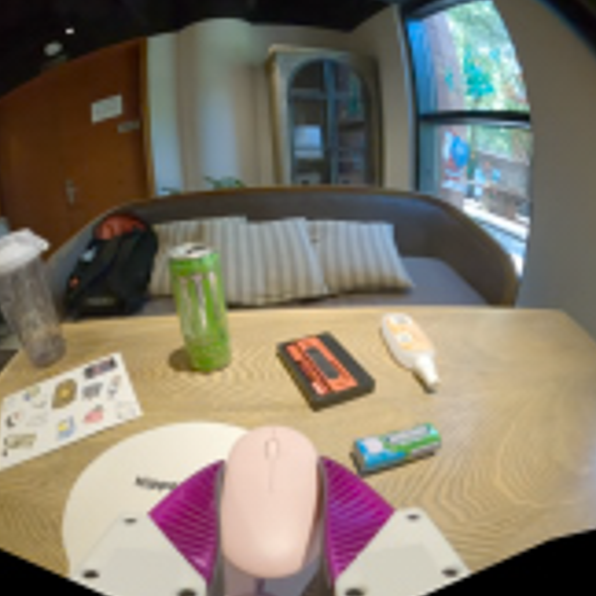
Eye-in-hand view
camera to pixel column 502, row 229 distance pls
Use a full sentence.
Pixel column 502, row 229 sits 145.8 cm from the camera.
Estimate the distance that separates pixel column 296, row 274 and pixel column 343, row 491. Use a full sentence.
Pixel column 296, row 274 and pixel column 343, row 491 sit about 100.8 cm from each other.
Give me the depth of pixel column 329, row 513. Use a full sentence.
Pixel column 329, row 513 has a depth from the camera of 9.3 cm.
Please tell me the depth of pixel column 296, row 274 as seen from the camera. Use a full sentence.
Pixel column 296, row 274 appears at a camera distance of 110.3 cm.
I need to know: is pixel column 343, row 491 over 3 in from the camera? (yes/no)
Yes.
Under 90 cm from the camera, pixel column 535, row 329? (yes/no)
Yes.
